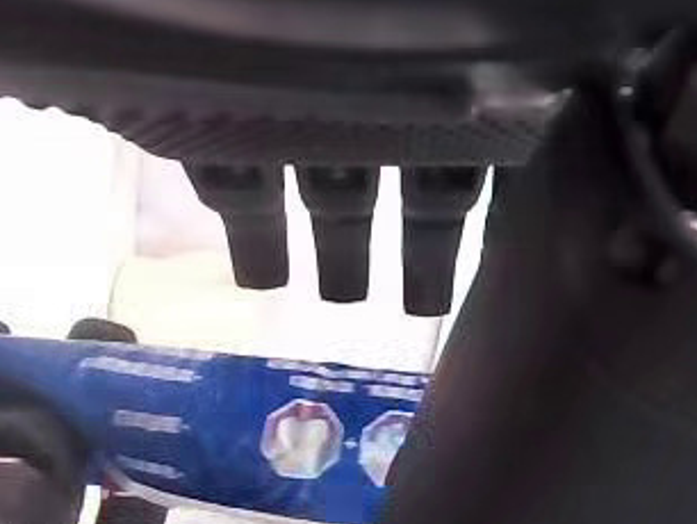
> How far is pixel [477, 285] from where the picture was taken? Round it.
The distance between the lens and pixel [477, 285] is 3 in.
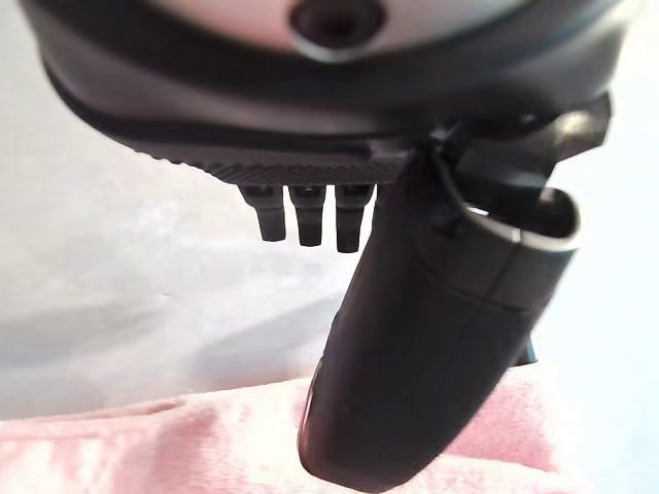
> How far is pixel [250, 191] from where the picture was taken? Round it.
The distance between the lens and pixel [250, 191] is 5 in.
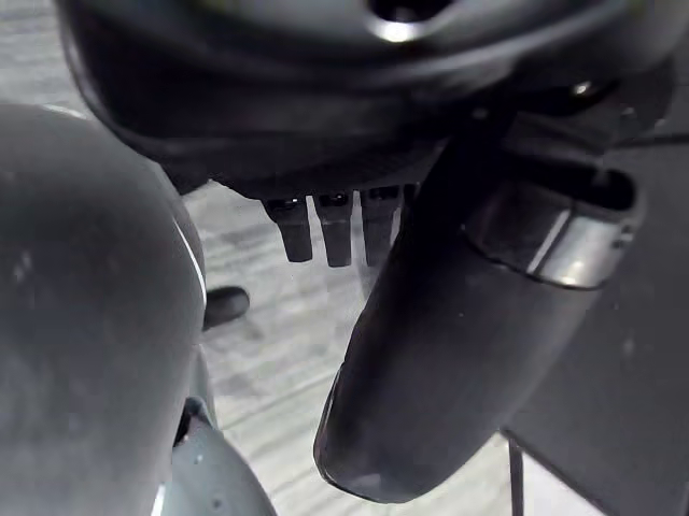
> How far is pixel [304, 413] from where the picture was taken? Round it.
The distance between the lens and pixel [304, 413] is 31 in.
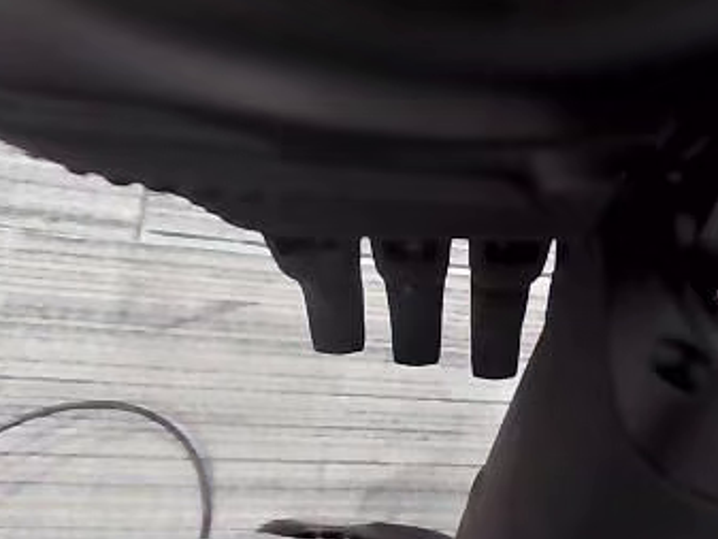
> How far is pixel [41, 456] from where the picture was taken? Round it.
The distance between the lens and pixel [41, 456] is 25 in.
